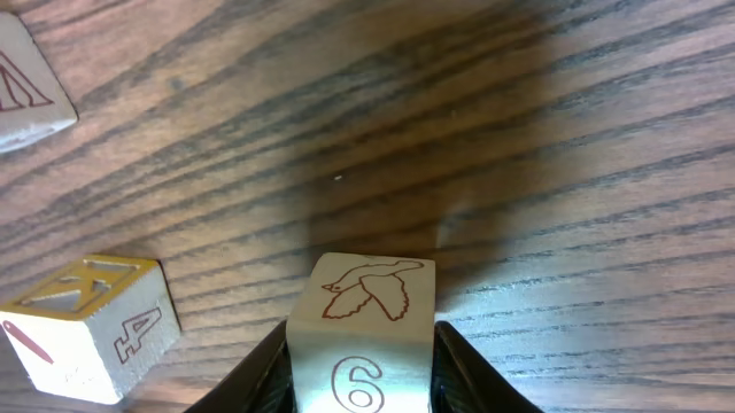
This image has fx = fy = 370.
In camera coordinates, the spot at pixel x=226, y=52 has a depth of 87 millimetres.
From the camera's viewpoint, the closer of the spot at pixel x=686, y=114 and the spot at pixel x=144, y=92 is the spot at pixel x=686, y=114.
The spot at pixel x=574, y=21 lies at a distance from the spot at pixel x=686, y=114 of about 29 millimetres.
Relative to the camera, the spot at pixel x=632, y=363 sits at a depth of 98 millimetres.
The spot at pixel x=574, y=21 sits 71 millimetres from the camera.
